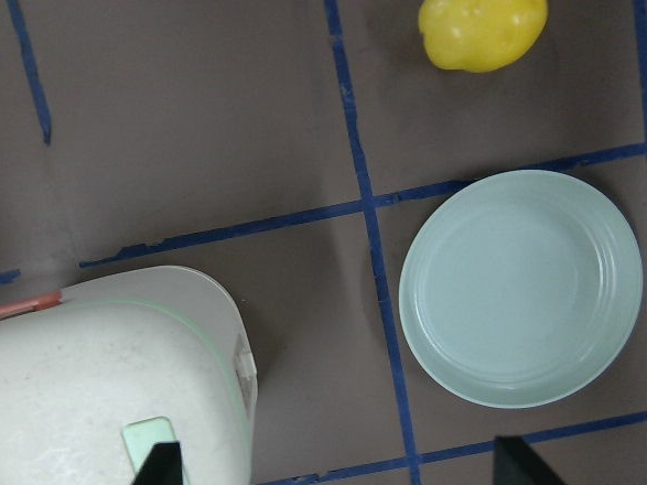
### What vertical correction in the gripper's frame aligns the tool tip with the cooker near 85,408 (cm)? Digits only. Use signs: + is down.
2.8

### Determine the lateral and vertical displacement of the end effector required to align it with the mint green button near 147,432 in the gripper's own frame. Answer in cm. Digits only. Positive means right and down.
(-8.9, 4.1)

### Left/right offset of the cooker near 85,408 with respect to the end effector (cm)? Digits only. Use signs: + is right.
-12.1

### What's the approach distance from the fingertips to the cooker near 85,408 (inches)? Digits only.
4.0

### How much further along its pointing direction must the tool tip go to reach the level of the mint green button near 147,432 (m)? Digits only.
0.101

